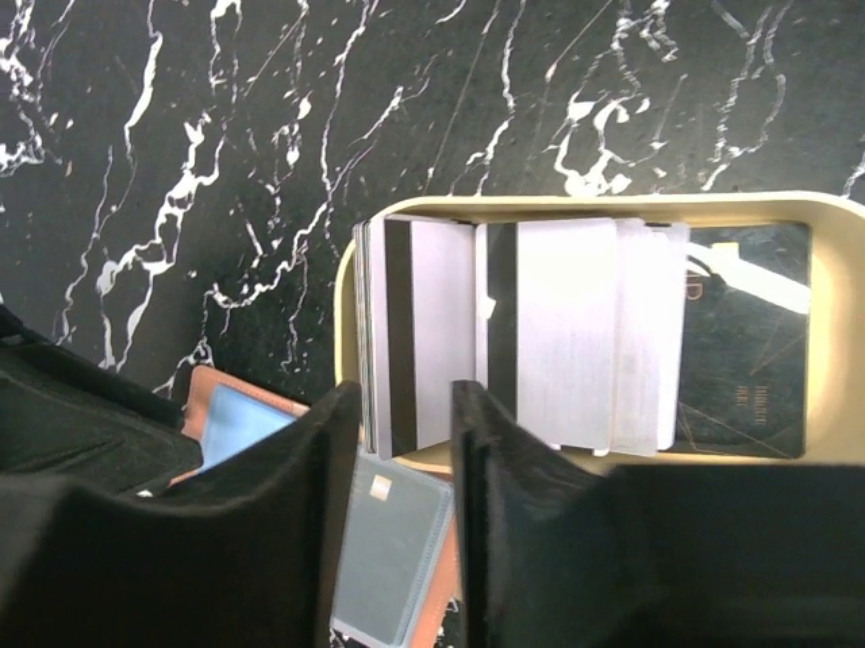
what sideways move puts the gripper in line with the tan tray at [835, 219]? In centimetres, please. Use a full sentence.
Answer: The lateral offset of the tan tray at [835, 219] from the gripper fingertips is 13.7cm to the right.
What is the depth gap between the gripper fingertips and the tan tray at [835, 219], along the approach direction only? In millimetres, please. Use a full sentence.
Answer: Along the gripper's pointing direction, the tan tray at [835, 219] lies ahead of the fingertips by 49mm.
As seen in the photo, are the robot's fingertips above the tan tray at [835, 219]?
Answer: No.
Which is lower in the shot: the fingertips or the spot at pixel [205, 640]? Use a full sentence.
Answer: In the shot, the spot at pixel [205, 640] appears lower than the fingertips.
